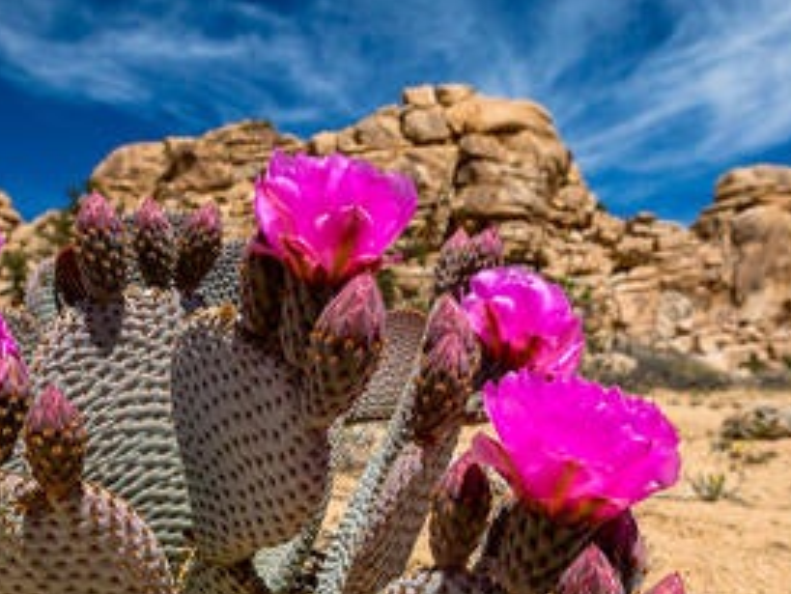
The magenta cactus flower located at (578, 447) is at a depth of 13.5 inches.
